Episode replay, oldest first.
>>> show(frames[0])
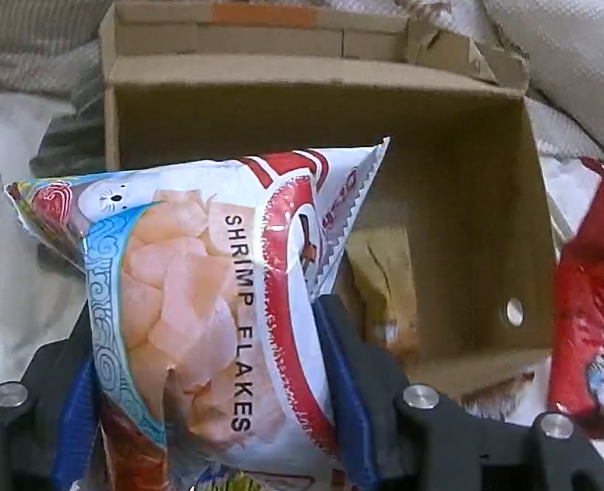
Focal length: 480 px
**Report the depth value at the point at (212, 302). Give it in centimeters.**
approx. 8.7 cm

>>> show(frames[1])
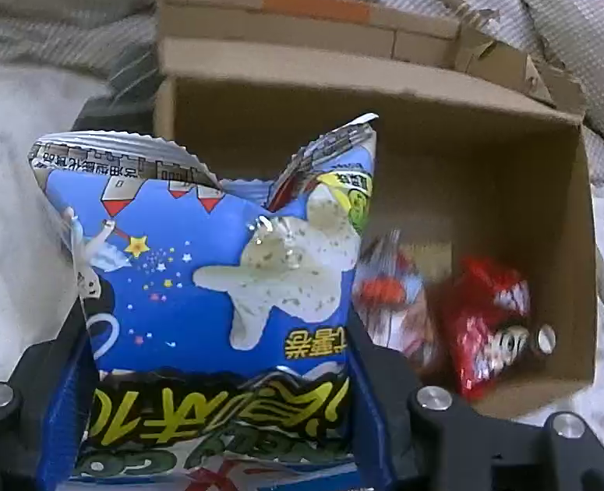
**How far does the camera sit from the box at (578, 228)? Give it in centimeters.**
approx. 30.0 cm

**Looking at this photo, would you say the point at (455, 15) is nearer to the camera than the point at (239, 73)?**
no

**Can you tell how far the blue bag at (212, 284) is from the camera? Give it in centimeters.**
approx. 8.8 cm

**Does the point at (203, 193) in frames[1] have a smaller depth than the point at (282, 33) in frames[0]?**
yes

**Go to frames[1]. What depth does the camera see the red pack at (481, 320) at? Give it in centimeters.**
approx. 30.8 cm

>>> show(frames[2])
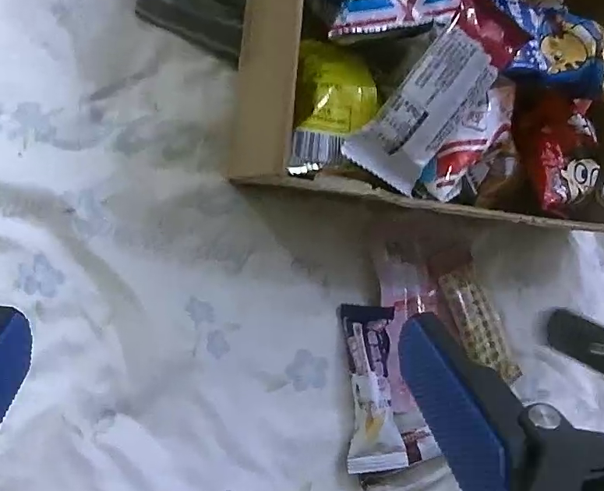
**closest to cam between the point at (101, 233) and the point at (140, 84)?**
the point at (101, 233)

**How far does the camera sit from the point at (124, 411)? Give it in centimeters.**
approx. 20.5 cm

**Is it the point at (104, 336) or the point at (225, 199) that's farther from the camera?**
the point at (225, 199)

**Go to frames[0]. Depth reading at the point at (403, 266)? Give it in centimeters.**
approx. 36.6 cm

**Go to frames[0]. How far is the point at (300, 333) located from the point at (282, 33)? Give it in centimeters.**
approx. 37.4 cm

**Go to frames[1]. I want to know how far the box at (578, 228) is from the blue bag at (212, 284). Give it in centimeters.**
approx. 30.1 cm

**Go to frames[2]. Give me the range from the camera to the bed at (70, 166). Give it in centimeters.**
approx. 22.4 cm

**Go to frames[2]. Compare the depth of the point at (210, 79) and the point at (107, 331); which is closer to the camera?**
the point at (107, 331)

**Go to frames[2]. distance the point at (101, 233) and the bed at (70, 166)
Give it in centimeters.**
approx. 4.1 cm

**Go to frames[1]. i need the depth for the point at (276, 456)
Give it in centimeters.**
approx. 9.7 cm

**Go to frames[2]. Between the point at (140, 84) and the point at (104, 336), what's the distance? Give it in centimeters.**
approx. 14.4 cm

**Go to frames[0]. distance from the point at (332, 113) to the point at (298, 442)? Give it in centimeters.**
approx. 24.2 cm

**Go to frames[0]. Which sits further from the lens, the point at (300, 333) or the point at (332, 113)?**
the point at (332, 113)

